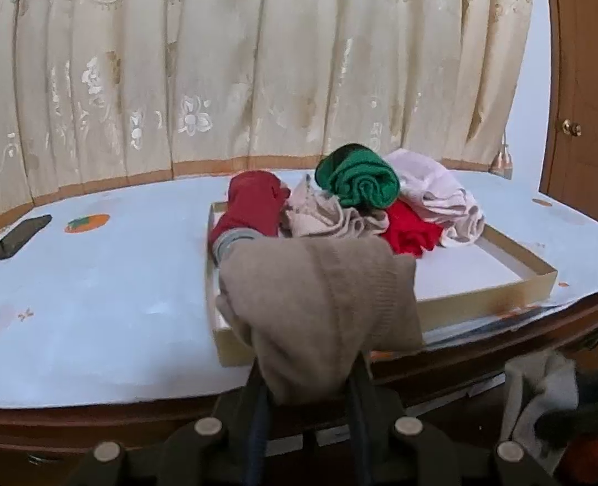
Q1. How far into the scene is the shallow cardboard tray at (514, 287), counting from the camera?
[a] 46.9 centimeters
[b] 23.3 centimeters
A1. b

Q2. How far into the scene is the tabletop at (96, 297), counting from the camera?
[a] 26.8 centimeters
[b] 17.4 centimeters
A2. a

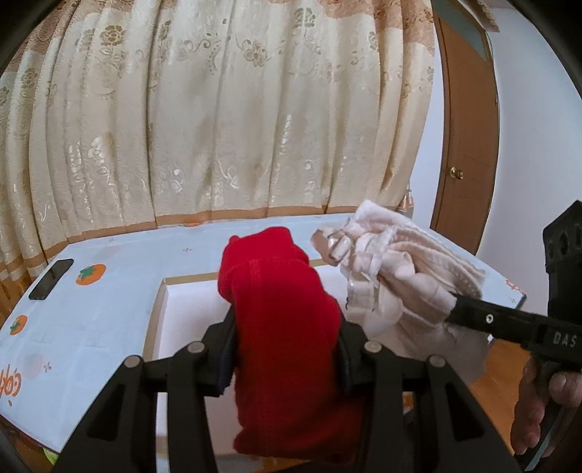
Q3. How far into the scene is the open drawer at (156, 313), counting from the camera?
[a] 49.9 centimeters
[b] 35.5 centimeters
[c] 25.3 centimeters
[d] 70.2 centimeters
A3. c

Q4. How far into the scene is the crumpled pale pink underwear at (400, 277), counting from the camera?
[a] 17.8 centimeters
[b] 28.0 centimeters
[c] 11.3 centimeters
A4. c

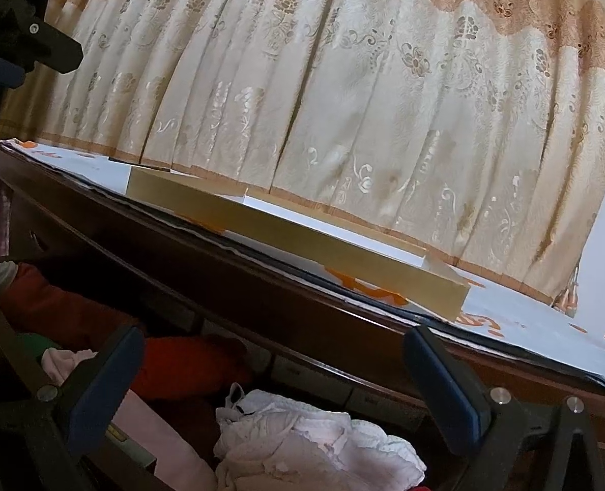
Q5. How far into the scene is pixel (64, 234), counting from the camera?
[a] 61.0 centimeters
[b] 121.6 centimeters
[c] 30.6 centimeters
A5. c

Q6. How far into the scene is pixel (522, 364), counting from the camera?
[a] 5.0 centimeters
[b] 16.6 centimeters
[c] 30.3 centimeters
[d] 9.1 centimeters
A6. b

